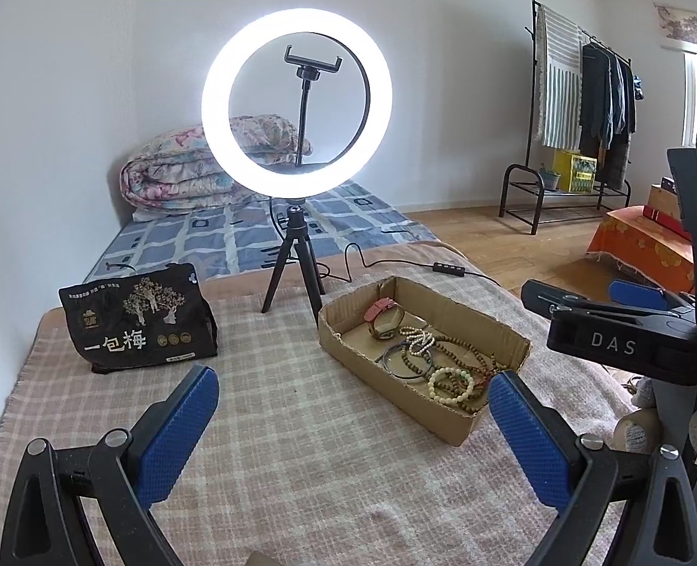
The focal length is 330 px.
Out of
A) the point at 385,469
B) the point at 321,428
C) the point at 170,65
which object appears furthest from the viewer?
the point at 170,65

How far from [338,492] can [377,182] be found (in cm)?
181.0

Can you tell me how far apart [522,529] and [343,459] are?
213 millimetres

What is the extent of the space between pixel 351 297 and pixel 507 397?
411 mm

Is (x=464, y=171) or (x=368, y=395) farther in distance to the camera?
(x=464, y=171)

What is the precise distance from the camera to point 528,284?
17.9cm

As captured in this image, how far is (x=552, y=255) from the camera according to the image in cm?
153.0

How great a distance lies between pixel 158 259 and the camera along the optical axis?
0.784 metres

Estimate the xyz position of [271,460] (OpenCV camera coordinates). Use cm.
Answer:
(-8.5, 19.6, 31.7)

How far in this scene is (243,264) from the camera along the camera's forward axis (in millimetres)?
761

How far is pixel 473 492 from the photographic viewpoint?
0.900 feet

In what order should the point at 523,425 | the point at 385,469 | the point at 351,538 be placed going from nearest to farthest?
the point at 523,425 < the point at 351,538 < the point at 385,469

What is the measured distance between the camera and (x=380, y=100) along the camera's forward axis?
40.7cm

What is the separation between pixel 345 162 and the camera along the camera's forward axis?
0.444 metres

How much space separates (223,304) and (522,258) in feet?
4.738

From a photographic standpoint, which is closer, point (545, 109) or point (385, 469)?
point (385, 469)

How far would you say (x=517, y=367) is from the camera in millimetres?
405

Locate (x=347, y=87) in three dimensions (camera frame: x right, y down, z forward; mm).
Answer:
(-4, -1056, 1540)

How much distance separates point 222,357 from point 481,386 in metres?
0.372

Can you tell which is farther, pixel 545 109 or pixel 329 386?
pixel 545 109

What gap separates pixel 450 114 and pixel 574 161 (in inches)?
36.63

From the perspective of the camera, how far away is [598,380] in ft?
1.232

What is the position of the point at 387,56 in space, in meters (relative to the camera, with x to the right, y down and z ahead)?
(0.218, -1.261, 1.496)
